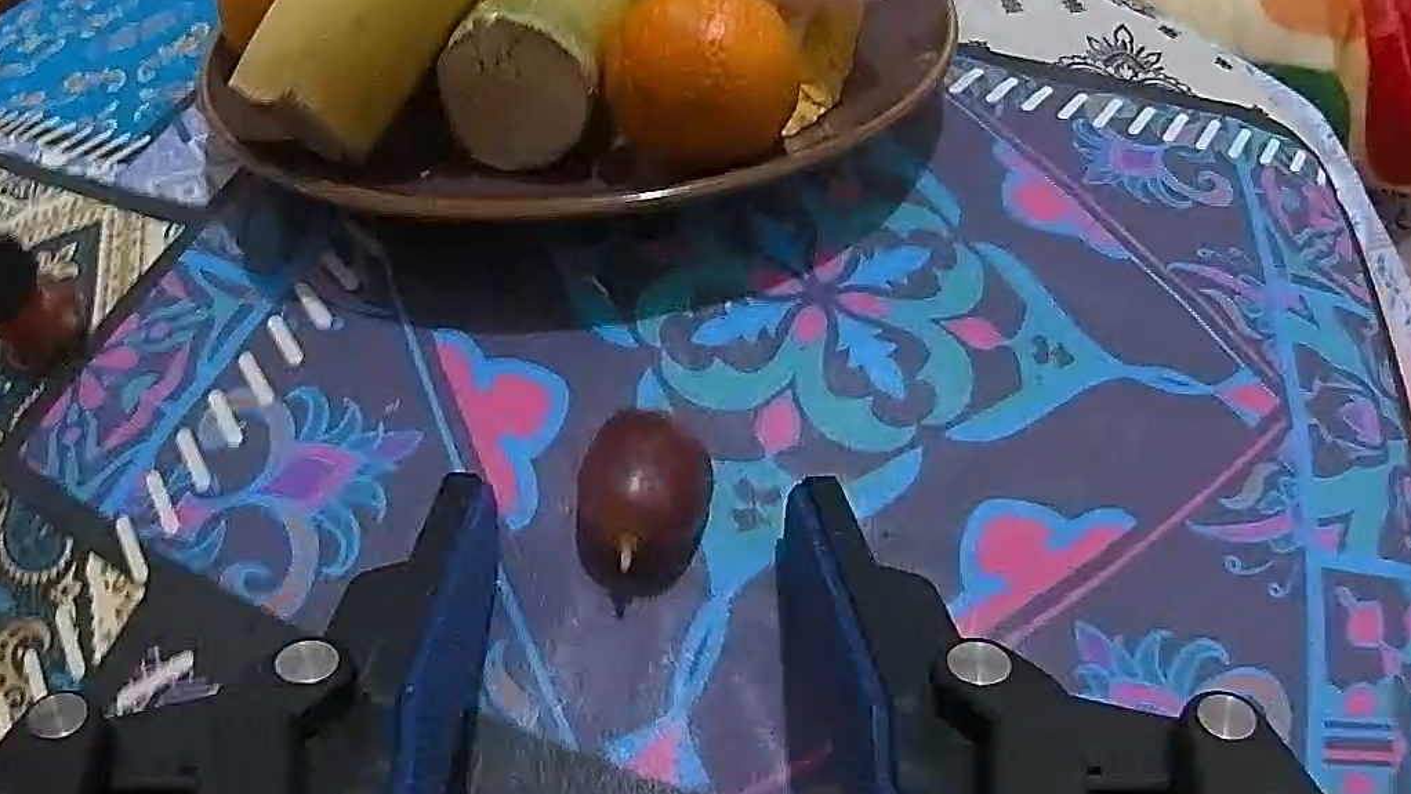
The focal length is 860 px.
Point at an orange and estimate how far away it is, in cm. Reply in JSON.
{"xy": [700, 68], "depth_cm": 14.6}
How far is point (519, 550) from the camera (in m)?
0.123
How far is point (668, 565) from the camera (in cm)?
12.0
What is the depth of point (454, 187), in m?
0.165
